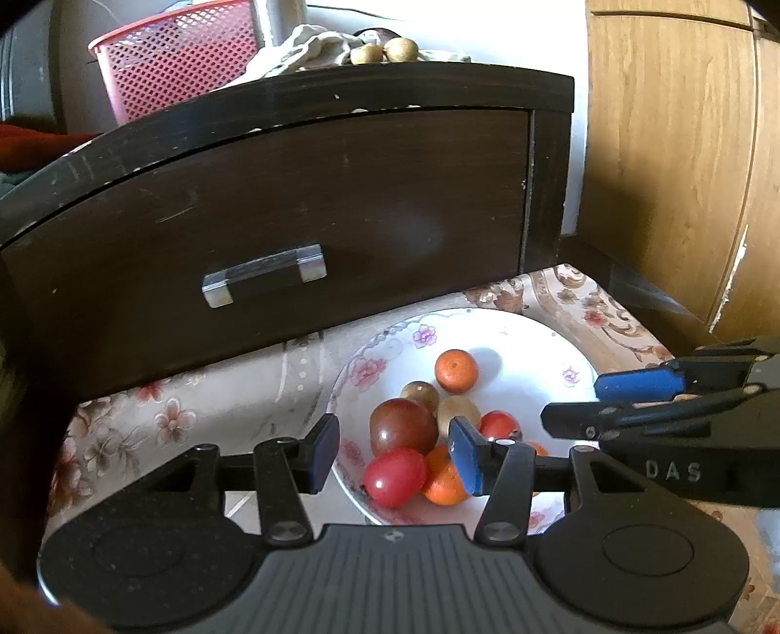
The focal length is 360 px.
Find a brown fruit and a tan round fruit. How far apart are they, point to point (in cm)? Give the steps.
Brown fruit: at (399, 421), depth ≈ 20.1 cm
Tan round fruit: at (423, 392), depth ≈ 23.5 cm
Offset in the image plane ≈ 2.0 cm
Depth offset = 23.5 - 20.1 = 3.4 cm
Total distance = √(offset in the image plane² + depth offset²) = √(2.0² + 3.4²) = 3.9 cm
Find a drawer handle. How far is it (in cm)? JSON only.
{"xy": [293, 267], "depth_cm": 24.5}
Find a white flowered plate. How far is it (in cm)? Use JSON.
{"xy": [529, 368], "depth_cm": 25.7}
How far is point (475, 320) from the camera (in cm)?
27.9
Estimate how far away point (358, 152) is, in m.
0.227
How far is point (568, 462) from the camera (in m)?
0.091
